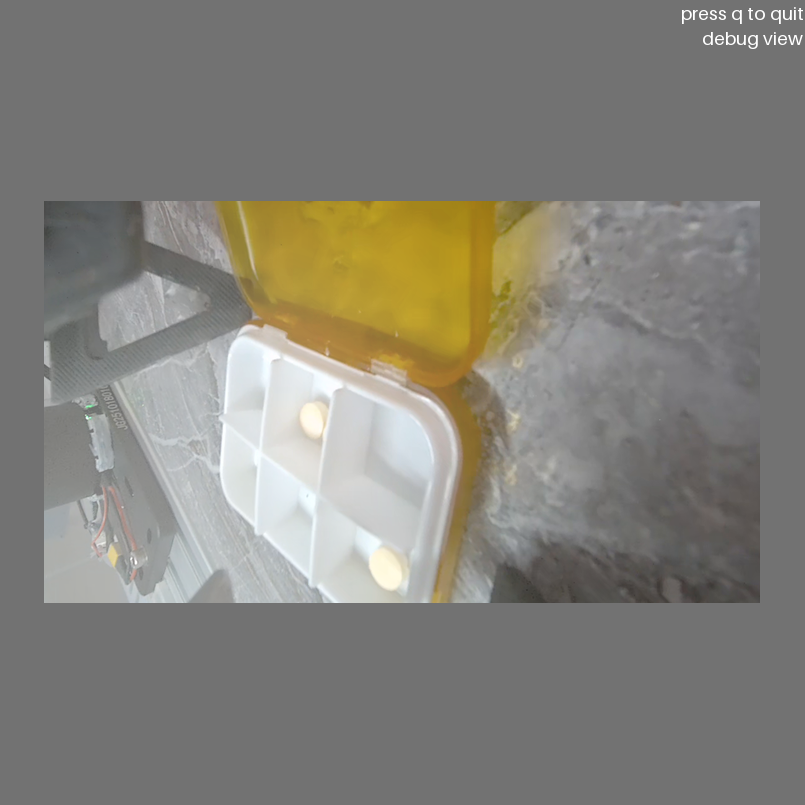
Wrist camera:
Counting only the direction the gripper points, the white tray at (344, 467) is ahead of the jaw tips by three centimetres.
